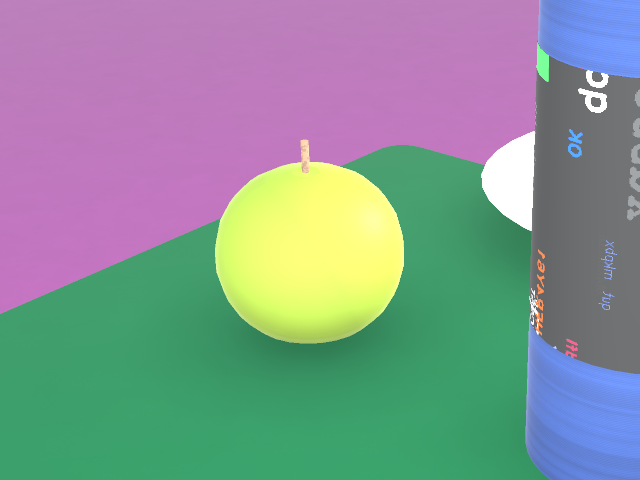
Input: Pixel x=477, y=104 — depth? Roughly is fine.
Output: 2.8 metres or so.
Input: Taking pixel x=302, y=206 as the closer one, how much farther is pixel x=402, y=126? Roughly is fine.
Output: 2.3 metres behind.
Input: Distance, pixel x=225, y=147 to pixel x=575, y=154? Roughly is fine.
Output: The distance is about 2.3 metres.
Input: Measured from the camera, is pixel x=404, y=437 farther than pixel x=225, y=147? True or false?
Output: False
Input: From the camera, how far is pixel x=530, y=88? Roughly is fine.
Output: Around 2.9 metres.
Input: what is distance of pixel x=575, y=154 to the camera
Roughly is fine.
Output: Close to 0.3 metres.
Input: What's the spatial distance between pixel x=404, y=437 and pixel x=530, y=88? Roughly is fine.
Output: Best guess: 2.6 metres.
